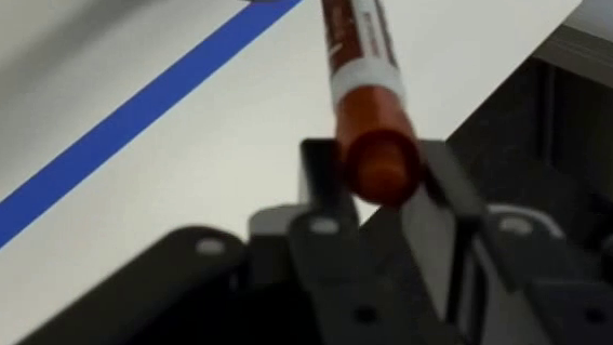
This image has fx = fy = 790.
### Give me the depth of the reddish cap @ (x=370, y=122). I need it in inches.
6.3

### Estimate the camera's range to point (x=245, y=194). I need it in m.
0.481

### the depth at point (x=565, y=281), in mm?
111

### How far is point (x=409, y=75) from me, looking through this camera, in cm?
55.5

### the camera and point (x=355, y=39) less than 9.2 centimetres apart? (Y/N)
N

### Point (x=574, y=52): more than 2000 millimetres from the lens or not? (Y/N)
N

